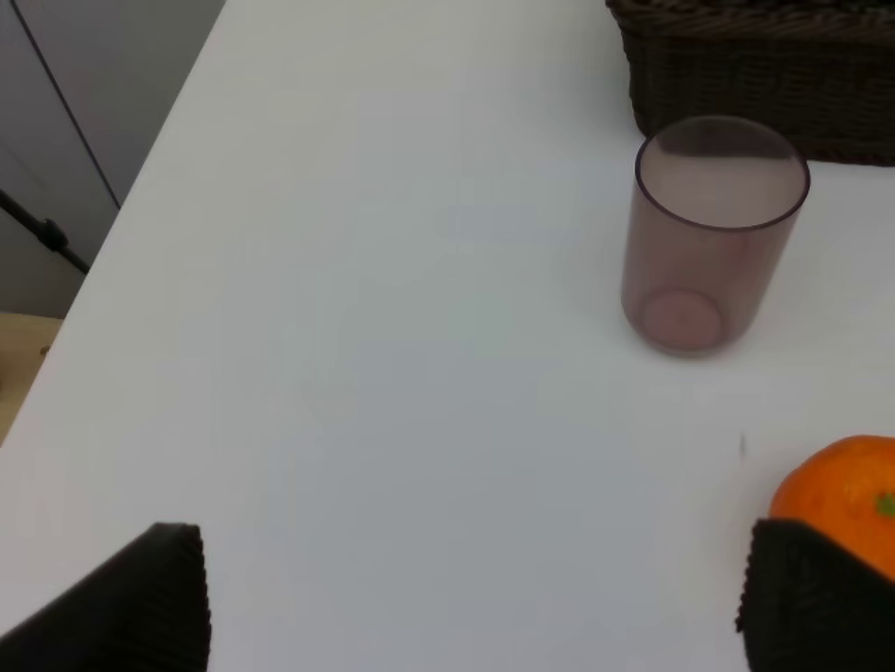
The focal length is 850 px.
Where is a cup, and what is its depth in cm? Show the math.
Position in the image: (722, 185)
Endpoints: (650, 342), (746, 119)
Span in pixels = √((746 - 650)² + (342 - 119)²) = 243 px
Real span ≈ 10.2 cm
Depth = focal length · real span / span in pixels = 850 · 10.2 / 243 = 35.7 cm
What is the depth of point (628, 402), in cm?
38.1
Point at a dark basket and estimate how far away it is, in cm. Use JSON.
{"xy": [797, 66], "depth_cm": 38.4}
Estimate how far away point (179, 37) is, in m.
0.911
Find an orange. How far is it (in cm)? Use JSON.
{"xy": [841, 493], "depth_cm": 28.8}
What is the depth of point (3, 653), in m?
0.085
